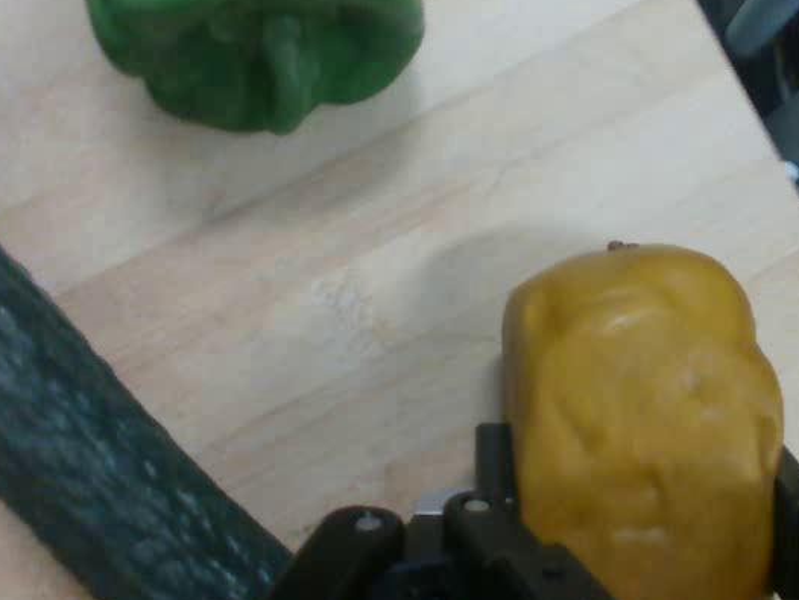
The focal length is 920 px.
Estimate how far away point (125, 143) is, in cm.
22.5
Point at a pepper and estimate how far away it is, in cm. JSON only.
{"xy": [249, 25], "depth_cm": 18.7}
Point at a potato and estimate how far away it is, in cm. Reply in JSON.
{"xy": [644, 413], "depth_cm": 16.1}
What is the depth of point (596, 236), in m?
0.229
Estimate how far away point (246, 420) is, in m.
0.222
